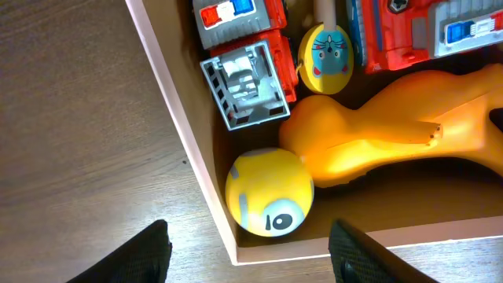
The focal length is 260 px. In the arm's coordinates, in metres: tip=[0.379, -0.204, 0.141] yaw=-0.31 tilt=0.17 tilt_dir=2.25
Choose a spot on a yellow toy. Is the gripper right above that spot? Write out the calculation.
Yellow toy: at (269, 188)
Where the gripper would land: (268, 146)
Error right in the picture ≈ 0.003 m
Error up in the picture ≈ -0.020 m
Picture right, in the arm's axes = (cos(yaw), sin(yaw)) = (cos(-0.31), sin(-0.31)) = (0.952, -0.305)
Picture up, in the arm's axes = (-sin(yaw), cos(yaw)) = (0.305, 0.952)
Move = error right · picture right + error up · picture up = 0.003 · (0.952, -0.305) + (-0.020) · (0.305, 0.952) = (-0.003, -0.020) m
Goal = tip + move = (0.379, -0.204) + (-0.003, -0.020) = (0.376, -0.224) m
Length of the move = √((-0.003)² + (-0.020)²) = 0.02022 m
Lined up (within 0.02 m)? 0.02022 ≥ 0.02, so no
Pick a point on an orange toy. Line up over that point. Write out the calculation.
Orange toy: at (423, 120)
Where the gripper would land: (268, 146)
Error right in the picture ≈ 0.092 m
Error up in the picture ≈ 0.024 m
Picture right, in the arm's axes = (cos(yaw), sin(yaw)) = (cos(-0.31), sin(-0.31)) = (0.952, -0.305)
Picture up, in the arm's axes = (-sin(yaw), cos(yaw)) = (0.305, 0.952)
Move = error right · picture right + error up · picture up = 0.092 · (0.952, -0.305) + 0.024 · (0.305, 0.952) = (0.095, -0.005) m
Goal = tip + move = (0.379, -0.204) + (0.095, -0.005) = (0.474, -0.209) m
Length of the move = √(0.095² + (-0.005)²) = 0.095 m
Lined up to begin with (within 0.02 m)? 0.095 ≥ 0.02, so no
